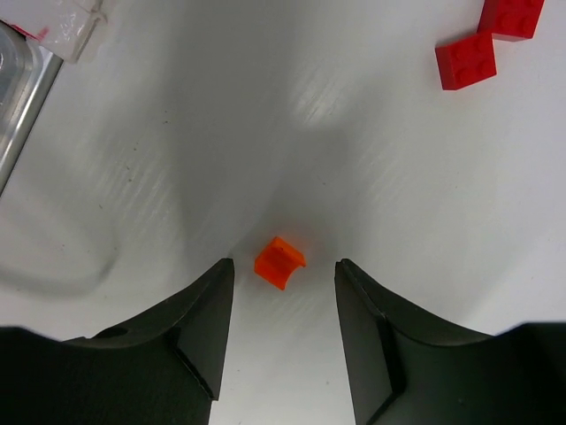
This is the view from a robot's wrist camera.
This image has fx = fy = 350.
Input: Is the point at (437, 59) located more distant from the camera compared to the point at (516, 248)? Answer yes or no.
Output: No
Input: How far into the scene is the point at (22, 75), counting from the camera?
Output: The point at (22, 75) sits about 4.4in away.
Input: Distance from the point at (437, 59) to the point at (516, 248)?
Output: Roughly 3.7in.
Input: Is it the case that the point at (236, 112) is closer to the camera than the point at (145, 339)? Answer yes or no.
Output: No
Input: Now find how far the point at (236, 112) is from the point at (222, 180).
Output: Best guess: 1.1in.
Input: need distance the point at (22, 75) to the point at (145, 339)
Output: It's about 4.0in.
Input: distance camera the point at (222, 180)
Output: Somewhere near 5.4in.
